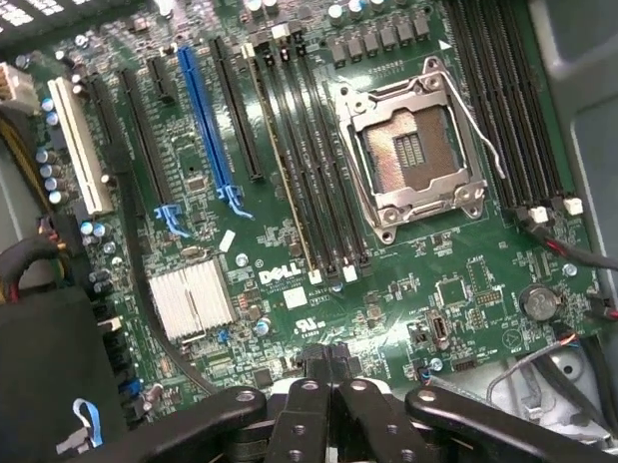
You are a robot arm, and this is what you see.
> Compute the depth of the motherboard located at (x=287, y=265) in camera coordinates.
About 25.4 cm.
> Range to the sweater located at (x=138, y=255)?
No sweater in this image.
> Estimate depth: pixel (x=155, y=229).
About 25.7 cm.
